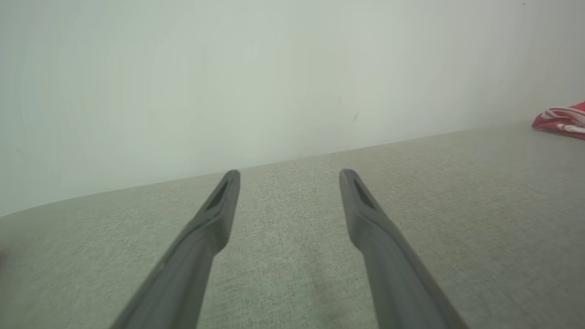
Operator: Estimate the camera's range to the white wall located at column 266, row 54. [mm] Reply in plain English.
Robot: Approximately 409 mm.
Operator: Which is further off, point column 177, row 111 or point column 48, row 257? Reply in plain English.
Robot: I think point column 177, row 111.
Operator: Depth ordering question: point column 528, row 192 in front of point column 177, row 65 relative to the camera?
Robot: yes
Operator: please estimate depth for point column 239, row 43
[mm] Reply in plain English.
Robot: Roughly 392 mm from the viewpoint.
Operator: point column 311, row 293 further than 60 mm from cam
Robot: yes
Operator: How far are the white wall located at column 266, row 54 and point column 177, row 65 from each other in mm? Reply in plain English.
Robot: It comes to 145 mm.
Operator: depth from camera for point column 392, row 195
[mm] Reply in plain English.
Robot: Estimated at 214 mm.
